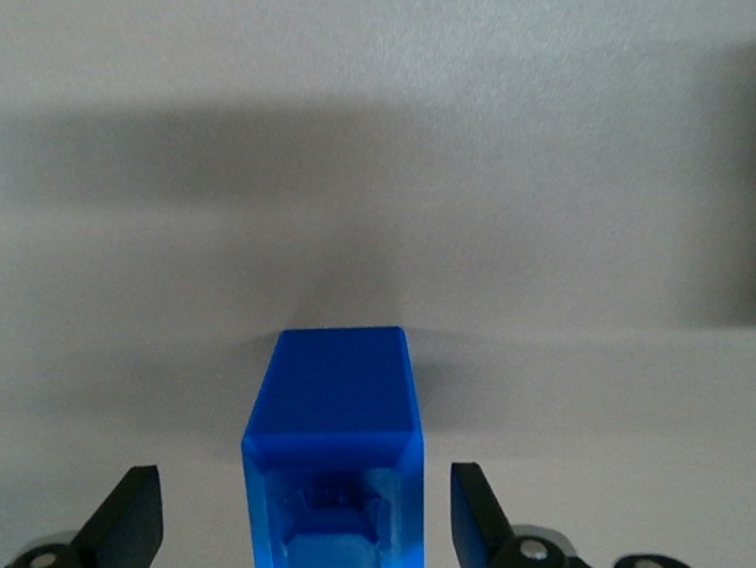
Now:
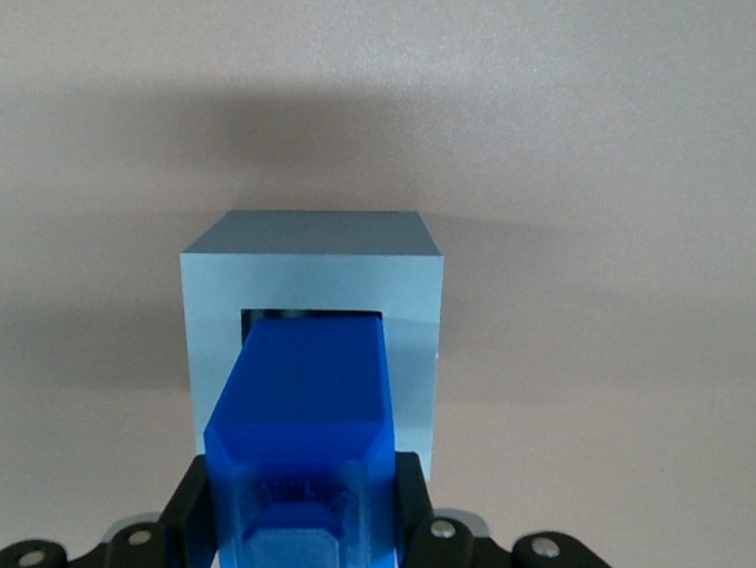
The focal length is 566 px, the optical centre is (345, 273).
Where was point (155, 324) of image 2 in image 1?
[644, 226]
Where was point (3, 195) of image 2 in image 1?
[440, 31]
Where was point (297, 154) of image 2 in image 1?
out of view
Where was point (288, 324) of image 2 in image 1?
moved
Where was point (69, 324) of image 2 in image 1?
[511, 235]
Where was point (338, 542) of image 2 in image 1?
moved
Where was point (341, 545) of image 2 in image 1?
moved
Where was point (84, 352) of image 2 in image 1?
[526, 277]
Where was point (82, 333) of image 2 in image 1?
[529, 247]
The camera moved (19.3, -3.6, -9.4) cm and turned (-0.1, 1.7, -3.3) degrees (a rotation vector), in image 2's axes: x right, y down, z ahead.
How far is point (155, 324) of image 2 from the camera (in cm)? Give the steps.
Same point in image 1: (644, 226)
Lens distortion: small
Corrected for the turn = (644, 226) rotated by (0.1, -1.7, 3.3) degrees = (625, 242)
Disparity in x = 625 - 155 = 470 px
Pixels from centre = 625 - 345 = 280 px
Depth = (focal length * move right - pixels from centre * move ahead) / disparity = (566 * 19.3 - 280 * (-9.4)) / 470 = (10923.8 - (-2632)) / 470 = 13555.8 / 470 = 28.8 cm
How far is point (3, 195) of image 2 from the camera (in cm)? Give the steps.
Same point in image 1: (440, 31)
Lens distortion: small
Corrected for the turn = (440, 31) rotated by (0.1, -1.7, 3.3) degrees = (437, 36)
Disparity in x = 437 - 3 = 434 px
Pixels from centre = 437 - 345 = 92 px
Depth = (focal length * move right - pixels from centre * move ahead) / disparity = (566 * 19.3 - 92 * (-9.4)) / 434 = (10923.8 - (-864.8)) / 434 = 11788.6 / 434 = 27.2 cm
